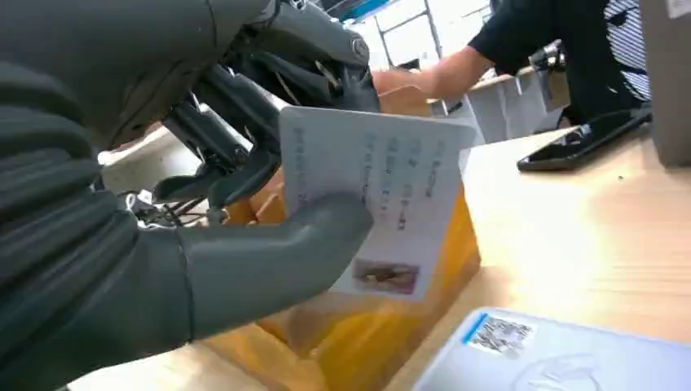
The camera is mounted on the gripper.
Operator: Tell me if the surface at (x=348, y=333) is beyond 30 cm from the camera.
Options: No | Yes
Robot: No
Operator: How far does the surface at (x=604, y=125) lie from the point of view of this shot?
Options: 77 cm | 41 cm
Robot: 41 cm
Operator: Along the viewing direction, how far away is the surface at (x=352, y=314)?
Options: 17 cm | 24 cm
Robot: 17 cm
